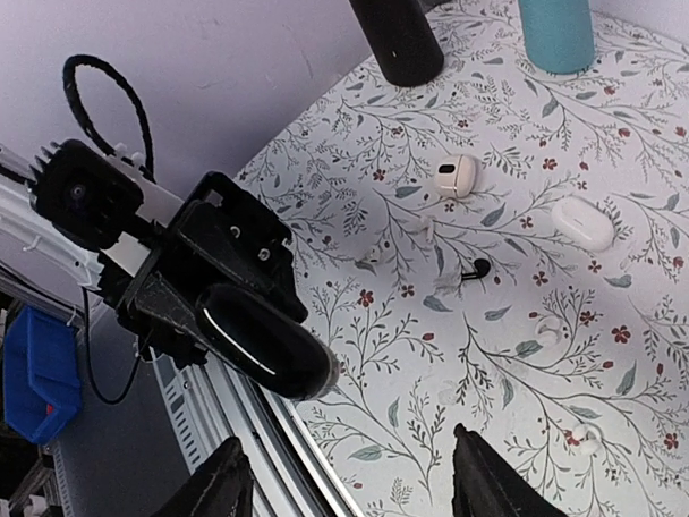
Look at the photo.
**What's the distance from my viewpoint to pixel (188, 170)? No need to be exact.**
About 65 centimeters.

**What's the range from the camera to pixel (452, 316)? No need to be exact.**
About 35 centimeters.

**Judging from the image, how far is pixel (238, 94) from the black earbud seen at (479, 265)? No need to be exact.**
About 50 centimeters.

